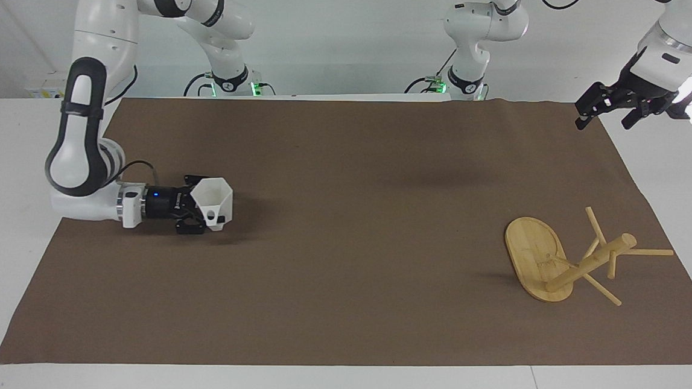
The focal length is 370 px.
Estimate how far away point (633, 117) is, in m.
0.69
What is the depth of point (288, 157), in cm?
110.5
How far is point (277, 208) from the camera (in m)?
1.00
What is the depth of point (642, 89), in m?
0.58
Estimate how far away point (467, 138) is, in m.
1.15
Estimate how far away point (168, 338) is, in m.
0.81
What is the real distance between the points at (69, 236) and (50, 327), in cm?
22.6
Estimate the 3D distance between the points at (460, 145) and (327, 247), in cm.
52.4
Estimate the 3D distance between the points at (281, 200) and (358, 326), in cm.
38.4
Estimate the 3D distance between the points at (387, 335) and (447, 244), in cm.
27.7
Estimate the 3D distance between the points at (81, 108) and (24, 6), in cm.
138.2
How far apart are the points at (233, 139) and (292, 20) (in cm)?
80.1
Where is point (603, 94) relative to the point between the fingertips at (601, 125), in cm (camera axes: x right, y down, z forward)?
-6.0, -4.0, -9.1
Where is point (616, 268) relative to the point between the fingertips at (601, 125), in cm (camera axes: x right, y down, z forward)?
-2.3, 25.4, -6.9
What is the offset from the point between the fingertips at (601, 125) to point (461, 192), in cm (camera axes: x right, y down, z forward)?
-16.1, 14.6, 33.6
